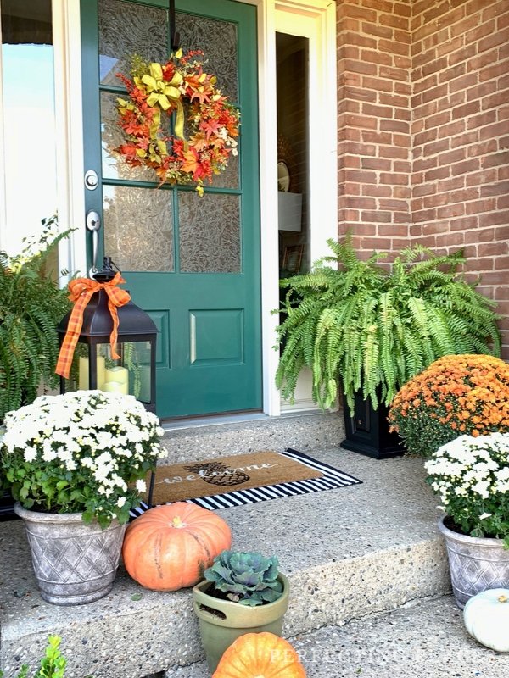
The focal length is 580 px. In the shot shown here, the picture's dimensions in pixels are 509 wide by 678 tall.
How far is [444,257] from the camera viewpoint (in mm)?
3039

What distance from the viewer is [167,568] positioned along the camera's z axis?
1555 millimetres

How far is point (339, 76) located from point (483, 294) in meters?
1.44

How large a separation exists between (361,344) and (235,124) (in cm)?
131

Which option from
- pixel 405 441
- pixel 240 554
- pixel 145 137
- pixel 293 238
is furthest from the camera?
pixel 293 238

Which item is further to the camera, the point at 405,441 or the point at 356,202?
the point at 356,202

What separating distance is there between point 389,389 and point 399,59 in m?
2.02

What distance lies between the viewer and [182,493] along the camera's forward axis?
235 cm

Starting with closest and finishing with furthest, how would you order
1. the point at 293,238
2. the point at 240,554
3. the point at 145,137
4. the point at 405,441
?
the point at 240,554 < the point at 405,441 < the point at 145,137 < the point at 293,238

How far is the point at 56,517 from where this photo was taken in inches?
58.3

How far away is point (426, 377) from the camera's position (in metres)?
2.33

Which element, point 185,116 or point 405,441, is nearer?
point 405,441

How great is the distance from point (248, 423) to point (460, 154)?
1.84 m

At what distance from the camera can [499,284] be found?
9.81 ft

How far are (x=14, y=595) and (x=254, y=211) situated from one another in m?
2.23

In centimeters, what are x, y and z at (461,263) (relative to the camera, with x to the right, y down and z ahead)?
(111, -40, 313)

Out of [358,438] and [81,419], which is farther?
[358,438]

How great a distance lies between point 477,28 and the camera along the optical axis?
3062 mm

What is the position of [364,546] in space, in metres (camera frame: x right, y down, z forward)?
(0.35, 0.66, 1.87)

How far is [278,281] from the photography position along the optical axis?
3.17 metres

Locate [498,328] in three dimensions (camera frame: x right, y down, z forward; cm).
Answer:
(125, -5, 300)

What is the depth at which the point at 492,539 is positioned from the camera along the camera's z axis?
174cm

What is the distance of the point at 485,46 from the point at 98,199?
2127mm
